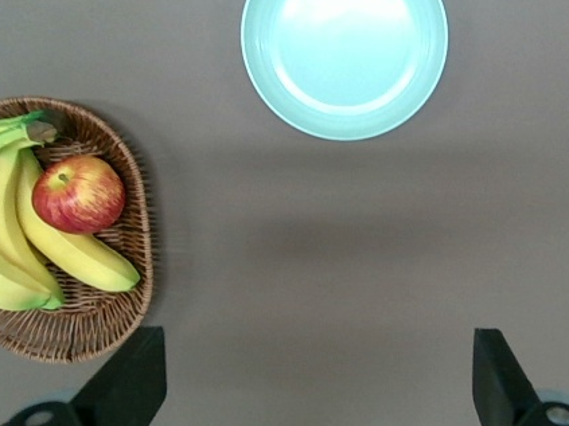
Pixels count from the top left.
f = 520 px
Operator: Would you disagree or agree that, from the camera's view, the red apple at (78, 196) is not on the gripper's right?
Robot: Agree.
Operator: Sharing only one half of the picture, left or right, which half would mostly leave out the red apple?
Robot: Right.
